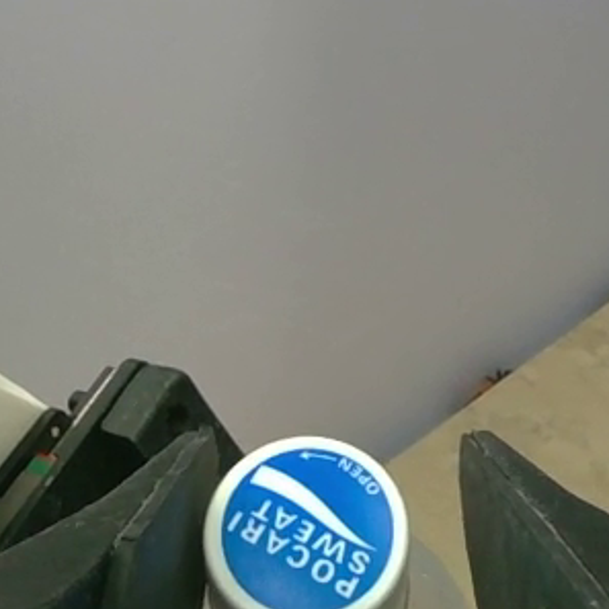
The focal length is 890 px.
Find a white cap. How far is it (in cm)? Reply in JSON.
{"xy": [308, 515], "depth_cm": 12.4}
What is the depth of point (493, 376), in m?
0.906
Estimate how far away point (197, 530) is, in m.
0.122
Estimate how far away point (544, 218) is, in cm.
87.4
